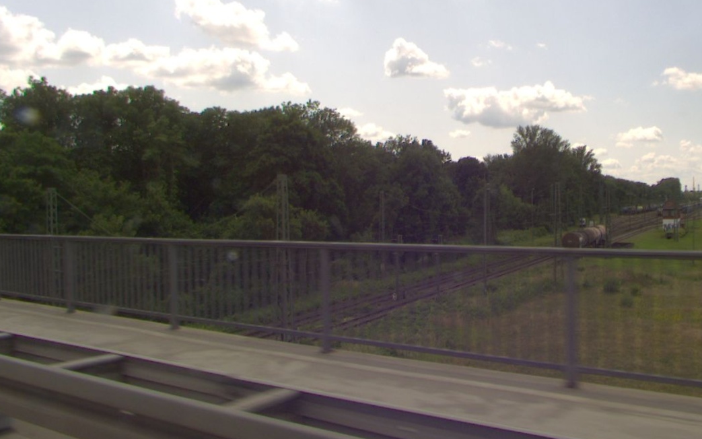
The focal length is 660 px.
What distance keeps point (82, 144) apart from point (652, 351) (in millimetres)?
69185

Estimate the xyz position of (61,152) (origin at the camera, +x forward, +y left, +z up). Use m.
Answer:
(69.54, 28.16, 6.35)

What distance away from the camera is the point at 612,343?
42610mm

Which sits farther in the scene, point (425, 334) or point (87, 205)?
point (87, 205)

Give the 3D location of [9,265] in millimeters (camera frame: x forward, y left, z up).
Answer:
(10723, 5063, -671)

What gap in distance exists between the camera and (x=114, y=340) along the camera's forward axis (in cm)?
736

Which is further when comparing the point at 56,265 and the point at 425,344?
the point at 425,344

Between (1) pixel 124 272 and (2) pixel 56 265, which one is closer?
(1) pixel 124 272

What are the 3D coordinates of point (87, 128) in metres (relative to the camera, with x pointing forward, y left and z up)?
(83.62, 30.91, 10.50)

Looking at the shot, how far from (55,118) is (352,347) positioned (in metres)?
56.8

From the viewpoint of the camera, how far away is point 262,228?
67559mm

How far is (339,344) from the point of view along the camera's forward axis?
4661 cm

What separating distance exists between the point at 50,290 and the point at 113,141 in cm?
7699

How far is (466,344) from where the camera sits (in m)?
43.6

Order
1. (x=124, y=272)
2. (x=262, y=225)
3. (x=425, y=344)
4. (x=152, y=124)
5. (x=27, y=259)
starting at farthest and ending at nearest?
(x=152, y=124)
(x=262, y=225)
(x=425, y=344)
(x=27, y=259)
(x=124, y=272)

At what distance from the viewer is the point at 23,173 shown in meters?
62.6

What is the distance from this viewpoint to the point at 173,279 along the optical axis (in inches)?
306

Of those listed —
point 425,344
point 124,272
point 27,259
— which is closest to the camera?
point 124,272

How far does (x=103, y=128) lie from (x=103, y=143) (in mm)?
1728

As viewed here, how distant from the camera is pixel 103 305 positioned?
8.85m

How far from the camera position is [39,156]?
67312 mm

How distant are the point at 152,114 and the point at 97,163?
29.1ft

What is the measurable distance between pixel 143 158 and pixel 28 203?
60.2 ft
